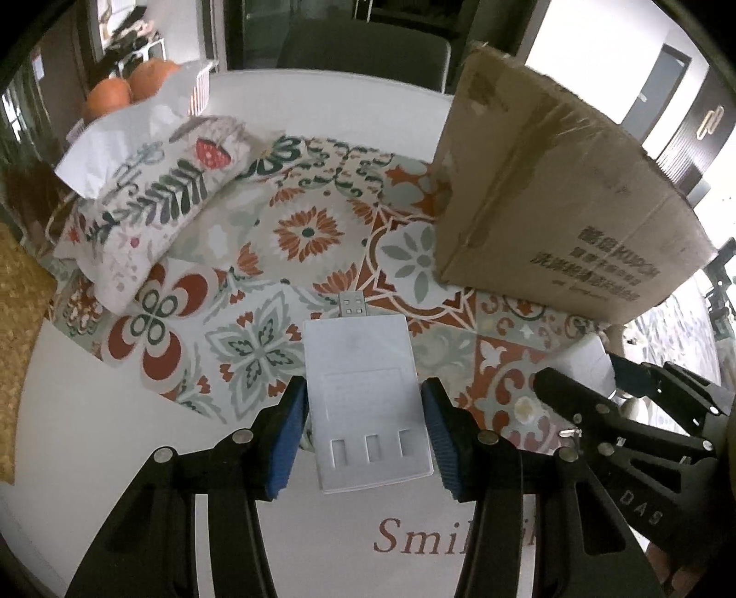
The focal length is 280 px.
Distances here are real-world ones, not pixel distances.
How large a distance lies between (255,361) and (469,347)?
14.3 centimetres

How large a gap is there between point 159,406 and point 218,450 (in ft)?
0.392

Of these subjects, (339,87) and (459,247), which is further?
(339,87)

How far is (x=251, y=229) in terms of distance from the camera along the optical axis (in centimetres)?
20.7

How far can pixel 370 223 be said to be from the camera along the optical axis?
22.3cm

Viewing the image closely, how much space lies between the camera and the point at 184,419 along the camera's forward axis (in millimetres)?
142

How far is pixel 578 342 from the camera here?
12.0 cm

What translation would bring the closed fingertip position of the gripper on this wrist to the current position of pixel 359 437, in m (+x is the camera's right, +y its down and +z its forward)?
(-0.002, 0.015, -0.025)

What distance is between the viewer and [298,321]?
7.09 inches

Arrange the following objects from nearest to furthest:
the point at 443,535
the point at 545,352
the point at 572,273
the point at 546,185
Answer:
1. the point at 546,185
2. the point at 443,535
3. the point at 572,273
4. the point at 545,352

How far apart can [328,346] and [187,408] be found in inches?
4.31

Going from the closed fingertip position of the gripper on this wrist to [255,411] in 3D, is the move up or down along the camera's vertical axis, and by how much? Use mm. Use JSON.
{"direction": "down", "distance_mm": 24}

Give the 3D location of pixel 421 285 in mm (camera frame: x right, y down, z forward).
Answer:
(41, -20, 203)

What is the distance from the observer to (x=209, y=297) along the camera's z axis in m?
0.178

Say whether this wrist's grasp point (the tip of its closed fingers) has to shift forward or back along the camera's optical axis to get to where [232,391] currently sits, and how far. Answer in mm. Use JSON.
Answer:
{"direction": "forward", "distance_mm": 25}

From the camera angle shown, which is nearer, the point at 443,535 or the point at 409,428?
the point at 409,428

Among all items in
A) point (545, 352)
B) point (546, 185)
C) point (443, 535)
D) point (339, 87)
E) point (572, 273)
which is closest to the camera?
point (546, 185)

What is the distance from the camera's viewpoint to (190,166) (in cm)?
17.1

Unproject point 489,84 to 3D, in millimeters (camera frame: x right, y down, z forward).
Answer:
(75, -137, 116)

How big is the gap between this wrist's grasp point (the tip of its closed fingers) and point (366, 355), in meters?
0.019

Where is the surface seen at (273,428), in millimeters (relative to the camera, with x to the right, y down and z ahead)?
(-29, 37, 82)

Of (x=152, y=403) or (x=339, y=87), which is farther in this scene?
(x=339, y=87)

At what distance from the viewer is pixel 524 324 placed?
0.201 m

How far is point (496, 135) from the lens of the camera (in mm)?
114

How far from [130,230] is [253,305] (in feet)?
0.364

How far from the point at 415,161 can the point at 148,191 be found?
260mm

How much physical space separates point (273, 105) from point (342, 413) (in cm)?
41.4
